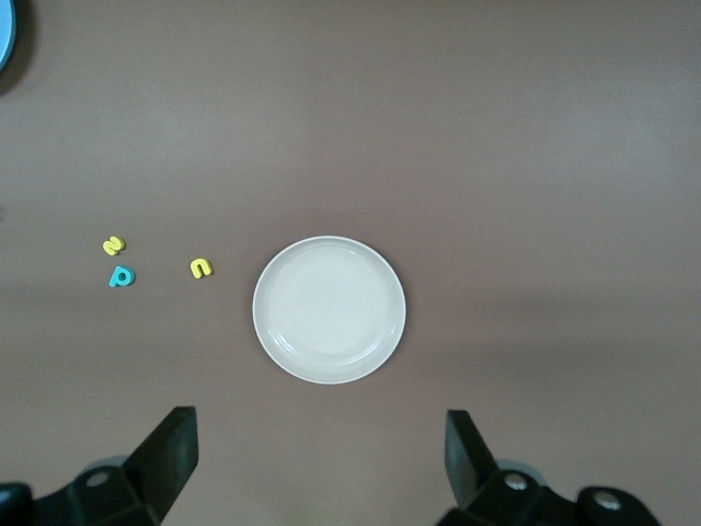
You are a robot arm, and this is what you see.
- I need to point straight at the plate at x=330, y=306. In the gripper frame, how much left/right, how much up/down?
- left: 0.6 in; down: 1.7 in
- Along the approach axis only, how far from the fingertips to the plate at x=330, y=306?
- 15.8 in
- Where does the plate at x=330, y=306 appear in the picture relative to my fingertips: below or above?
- above
